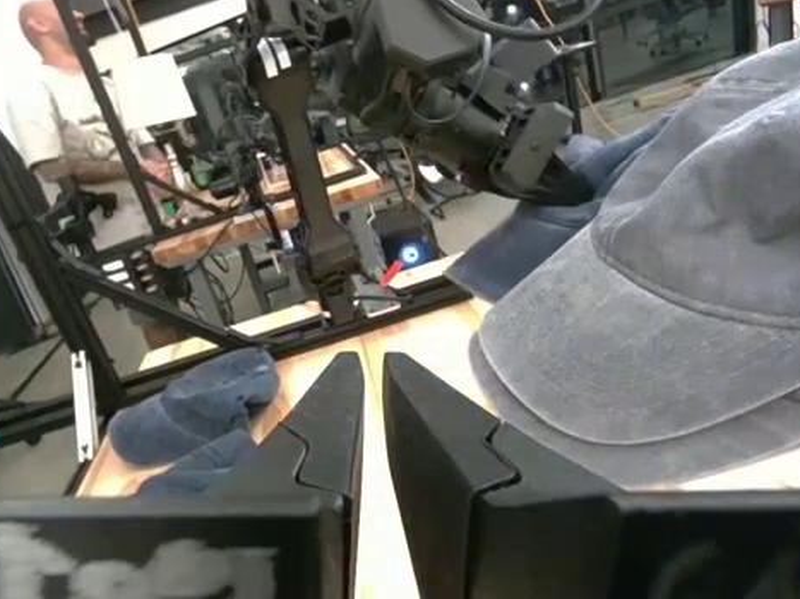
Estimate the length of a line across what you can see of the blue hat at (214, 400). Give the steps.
True size ≈ 21.4 cm
Endpoints: (112, 444), (276, 375)
Apparent size = sqrt((276 - 112)^2 + (444 - 375)^2) = 178 px
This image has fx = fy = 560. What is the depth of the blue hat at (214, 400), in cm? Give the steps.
Depth = focal length * true size / apparent size = 560 * 21.4 / 178 = 67.3 cm
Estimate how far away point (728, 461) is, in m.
0.219
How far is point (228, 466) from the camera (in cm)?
54.7
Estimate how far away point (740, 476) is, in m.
0.228
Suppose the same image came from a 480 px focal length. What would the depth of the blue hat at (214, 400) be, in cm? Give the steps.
Depth = focal length * true size / apparent size = 480 * 21.4 / 178 = 57.7 cm
